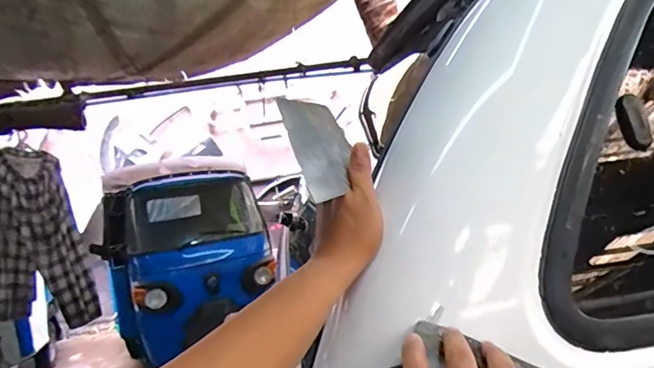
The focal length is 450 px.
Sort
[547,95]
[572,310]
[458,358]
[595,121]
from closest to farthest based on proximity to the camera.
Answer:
[458,358]
[572,310]
[595,121]
[547,95]

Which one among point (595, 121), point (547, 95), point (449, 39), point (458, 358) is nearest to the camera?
point (458, 358)

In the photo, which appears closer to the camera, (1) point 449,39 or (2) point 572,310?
(2) point 572,310

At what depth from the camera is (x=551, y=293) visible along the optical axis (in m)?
0.41

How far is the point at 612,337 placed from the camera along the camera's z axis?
399 mm

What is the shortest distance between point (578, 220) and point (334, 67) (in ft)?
7.82

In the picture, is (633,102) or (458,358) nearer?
(458,358)

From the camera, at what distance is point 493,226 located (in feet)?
1.95

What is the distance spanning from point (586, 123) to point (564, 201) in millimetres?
92

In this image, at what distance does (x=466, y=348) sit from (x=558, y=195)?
0.632 feet

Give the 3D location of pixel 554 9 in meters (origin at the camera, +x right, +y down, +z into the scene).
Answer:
(0.318, -0.243, 0.620)

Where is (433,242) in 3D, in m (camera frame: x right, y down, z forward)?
(0.144, 0.078, 0.596)

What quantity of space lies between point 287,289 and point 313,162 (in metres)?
0.11

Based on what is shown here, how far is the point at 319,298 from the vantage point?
391 millimetres

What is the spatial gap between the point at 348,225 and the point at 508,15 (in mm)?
373

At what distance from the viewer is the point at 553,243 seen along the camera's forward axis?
0.42 m

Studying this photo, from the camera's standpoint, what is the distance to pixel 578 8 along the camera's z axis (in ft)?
2.04

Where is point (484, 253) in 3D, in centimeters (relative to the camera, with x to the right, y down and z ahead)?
(21.3, 9.4, 59.7)

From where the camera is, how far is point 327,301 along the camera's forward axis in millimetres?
400

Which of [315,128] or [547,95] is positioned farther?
[547,95]

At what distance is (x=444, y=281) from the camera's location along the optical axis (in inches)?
23.86

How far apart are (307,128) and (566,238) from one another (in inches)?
10.48

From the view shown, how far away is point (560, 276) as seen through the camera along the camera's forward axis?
0.41 meters
